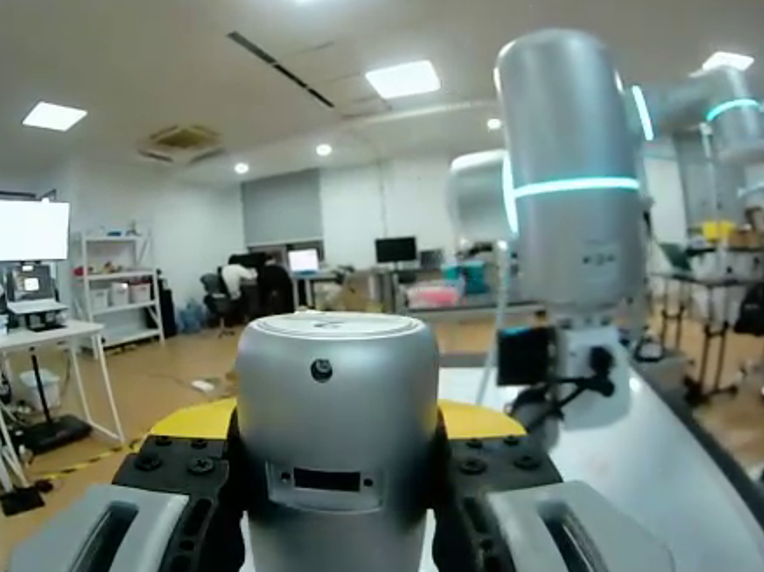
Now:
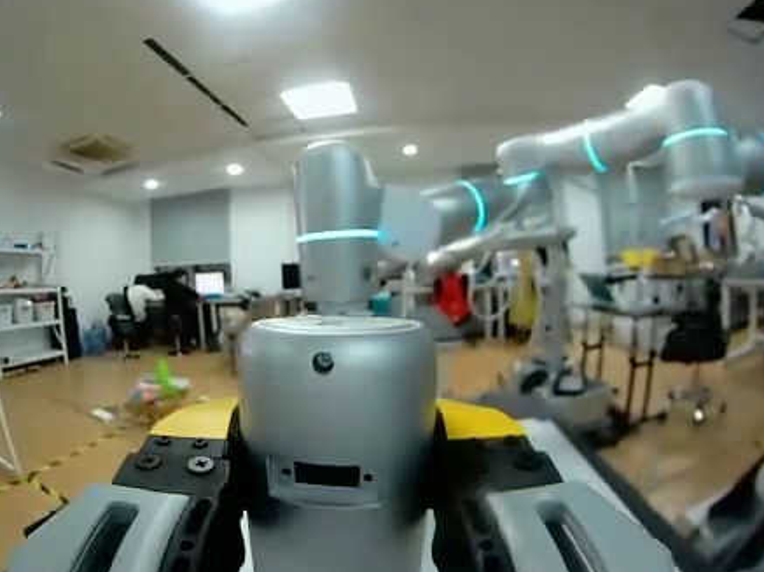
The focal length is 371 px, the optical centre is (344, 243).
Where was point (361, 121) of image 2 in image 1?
[444, 98]
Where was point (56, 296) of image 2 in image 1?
[151, 279]
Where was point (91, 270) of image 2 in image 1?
[186, 252]
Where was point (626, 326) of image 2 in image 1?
[703, 297]
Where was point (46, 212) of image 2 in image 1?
[138, 200]
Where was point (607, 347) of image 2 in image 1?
[685, 318]
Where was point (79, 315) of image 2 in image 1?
[174, 296]
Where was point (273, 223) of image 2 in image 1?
[365, 199]
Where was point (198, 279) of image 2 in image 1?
[291, 256]
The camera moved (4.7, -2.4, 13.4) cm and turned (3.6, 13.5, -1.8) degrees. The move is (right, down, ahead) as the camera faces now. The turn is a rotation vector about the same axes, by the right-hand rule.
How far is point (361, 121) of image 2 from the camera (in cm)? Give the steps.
In image 1: (444, 98)
Lens distortion: too large to triangulate
Depth ≈ 379.0 cm
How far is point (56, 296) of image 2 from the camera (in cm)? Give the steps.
In image 1: (151, 279)
Lens distortion: too large to triangulate
Depth ≈ 376.6 cm
